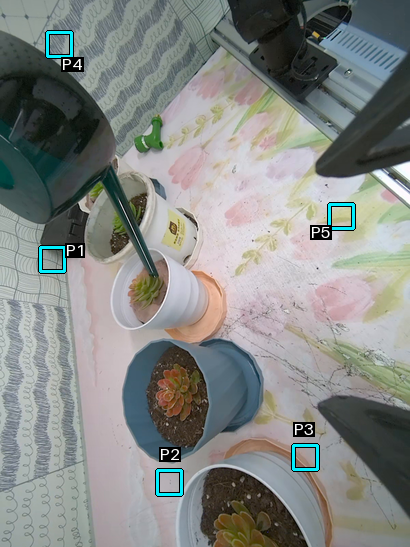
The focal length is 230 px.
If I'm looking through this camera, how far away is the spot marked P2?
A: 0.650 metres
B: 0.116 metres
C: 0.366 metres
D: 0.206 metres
C
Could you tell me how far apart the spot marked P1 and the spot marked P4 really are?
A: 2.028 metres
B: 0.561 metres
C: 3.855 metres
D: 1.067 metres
B
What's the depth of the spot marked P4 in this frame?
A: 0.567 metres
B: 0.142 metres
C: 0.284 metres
A
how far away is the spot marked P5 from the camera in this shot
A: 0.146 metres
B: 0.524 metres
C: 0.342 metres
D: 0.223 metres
C
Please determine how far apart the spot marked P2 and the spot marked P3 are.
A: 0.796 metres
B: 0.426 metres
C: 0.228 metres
C
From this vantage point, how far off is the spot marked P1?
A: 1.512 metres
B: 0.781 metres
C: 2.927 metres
B
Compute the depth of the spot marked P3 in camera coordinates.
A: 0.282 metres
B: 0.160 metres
A
